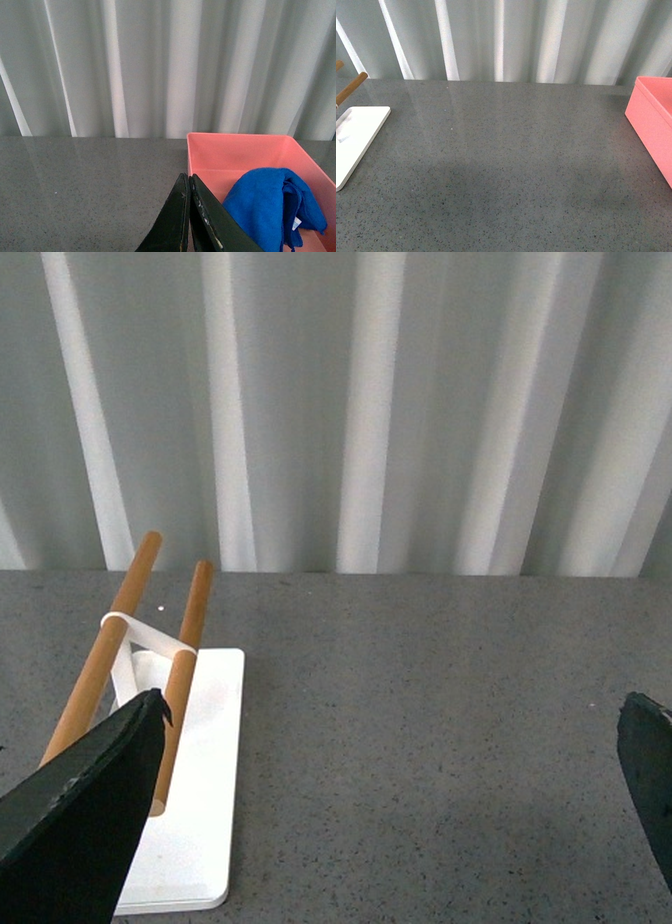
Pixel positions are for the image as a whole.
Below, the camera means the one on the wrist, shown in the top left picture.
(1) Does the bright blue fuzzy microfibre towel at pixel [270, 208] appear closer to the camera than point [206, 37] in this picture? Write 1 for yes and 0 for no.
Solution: 1
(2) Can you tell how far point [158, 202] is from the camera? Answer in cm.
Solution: 47.0 cm
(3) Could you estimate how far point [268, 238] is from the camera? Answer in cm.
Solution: 31.6 cm
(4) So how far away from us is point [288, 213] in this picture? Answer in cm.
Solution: 36.3 cm
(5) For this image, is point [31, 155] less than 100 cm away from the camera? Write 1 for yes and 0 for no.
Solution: 1
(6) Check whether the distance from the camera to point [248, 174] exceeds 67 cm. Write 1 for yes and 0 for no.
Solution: 0
